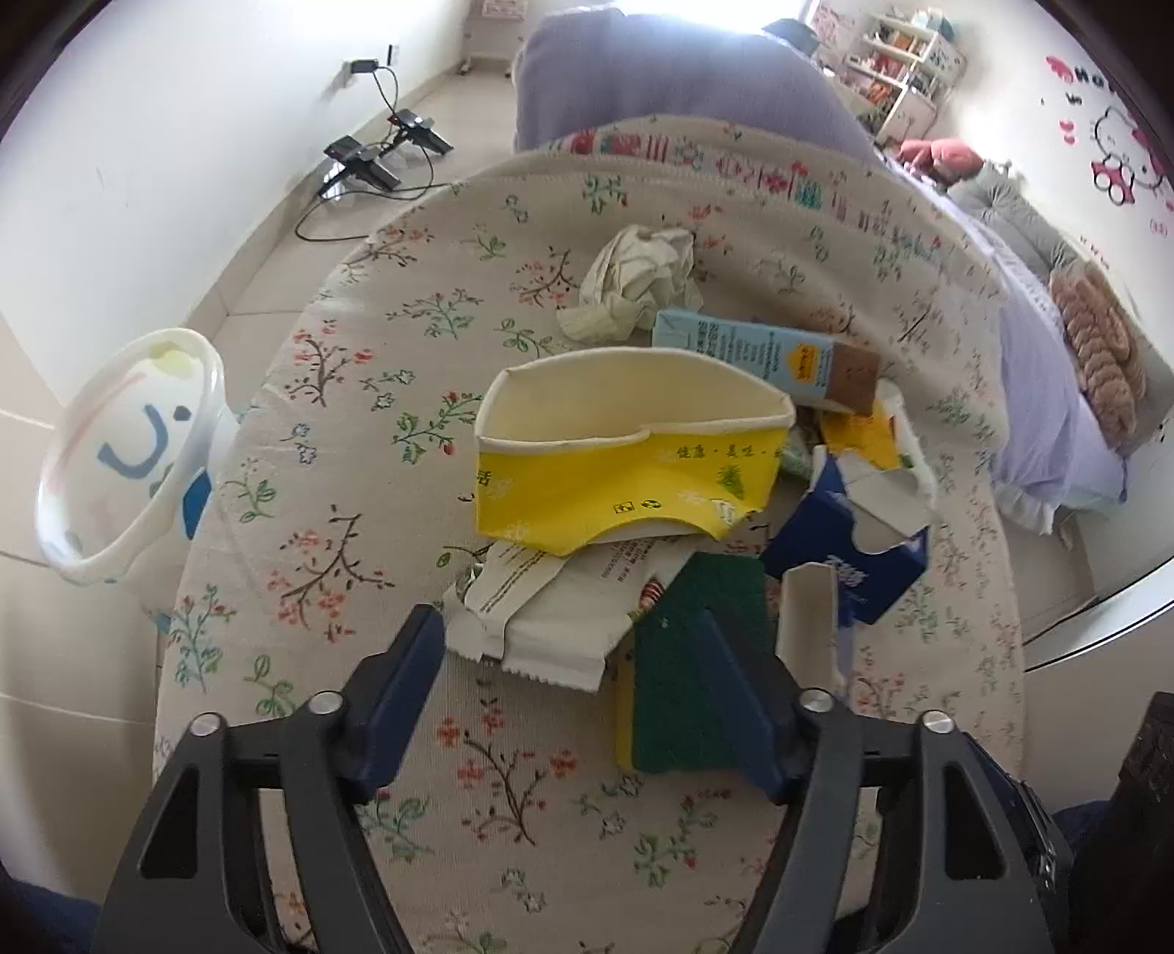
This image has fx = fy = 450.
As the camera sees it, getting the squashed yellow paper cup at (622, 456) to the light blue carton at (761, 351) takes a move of 7.6 centimeters to the right, 5.7 centimeters up and 5.0 centimeters forward.
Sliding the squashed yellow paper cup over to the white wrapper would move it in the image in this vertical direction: down.
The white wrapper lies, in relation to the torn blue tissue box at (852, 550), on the left side of it in the image.
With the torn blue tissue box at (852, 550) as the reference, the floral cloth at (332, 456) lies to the left in the picture.
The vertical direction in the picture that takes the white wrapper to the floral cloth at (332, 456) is up.
